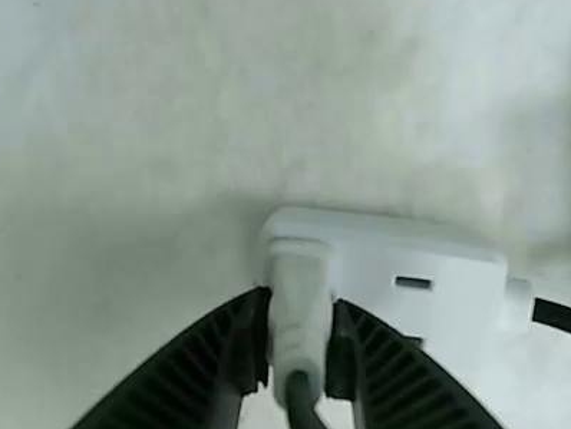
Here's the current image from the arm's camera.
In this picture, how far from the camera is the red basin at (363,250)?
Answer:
Not in this picture.
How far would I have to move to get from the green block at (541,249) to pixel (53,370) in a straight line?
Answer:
No green block visible.
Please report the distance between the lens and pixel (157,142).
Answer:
About 13.7 cm.
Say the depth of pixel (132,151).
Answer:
About 13.8 cm.
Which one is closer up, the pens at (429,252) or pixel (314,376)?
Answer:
Not in this picture.
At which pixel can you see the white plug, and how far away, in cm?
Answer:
(300,330), 12.1 cm
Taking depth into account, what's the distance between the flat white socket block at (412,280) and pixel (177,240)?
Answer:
About 5.2 cm.
